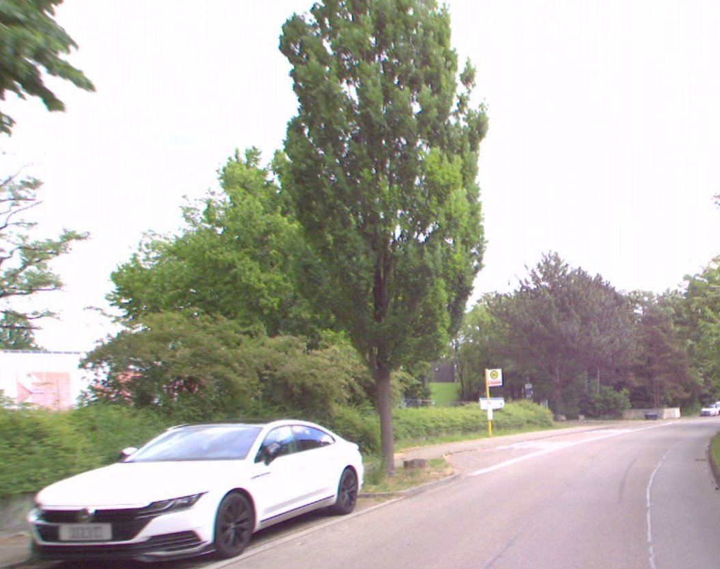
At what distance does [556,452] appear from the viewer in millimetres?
20802

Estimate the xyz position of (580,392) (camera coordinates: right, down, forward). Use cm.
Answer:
(1926, 912, 5657)

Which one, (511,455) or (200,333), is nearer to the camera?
(200,333)

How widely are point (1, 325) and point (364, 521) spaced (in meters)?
35.9

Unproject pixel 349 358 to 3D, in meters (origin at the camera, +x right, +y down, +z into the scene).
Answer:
(-0.25, 2.23, 21.16)

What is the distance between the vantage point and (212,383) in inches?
555

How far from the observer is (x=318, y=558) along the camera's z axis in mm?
7063

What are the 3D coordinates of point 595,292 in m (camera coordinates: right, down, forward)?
(20.87, 0.18, 57.96)

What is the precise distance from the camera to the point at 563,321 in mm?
54640

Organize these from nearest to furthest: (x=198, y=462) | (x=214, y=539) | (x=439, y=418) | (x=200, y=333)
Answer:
(x=214, y=539), (x=198, y=462), (x=200, y=333), (x=439, y=418)

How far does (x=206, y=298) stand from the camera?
26.7 m

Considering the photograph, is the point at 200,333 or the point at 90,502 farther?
the point at 200,333

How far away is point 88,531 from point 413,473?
7888 mm

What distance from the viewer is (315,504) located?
8.93m

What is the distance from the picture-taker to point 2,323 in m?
42.0

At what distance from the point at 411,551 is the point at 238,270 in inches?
652

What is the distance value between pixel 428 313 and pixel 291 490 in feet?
25.6

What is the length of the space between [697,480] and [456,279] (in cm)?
652

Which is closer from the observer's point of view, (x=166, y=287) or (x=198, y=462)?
(x=198, y=462)

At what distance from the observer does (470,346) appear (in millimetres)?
74775

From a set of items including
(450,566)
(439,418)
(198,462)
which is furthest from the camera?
(439,418)

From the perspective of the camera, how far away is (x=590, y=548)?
6.60m

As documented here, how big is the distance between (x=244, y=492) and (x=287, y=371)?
9.39m
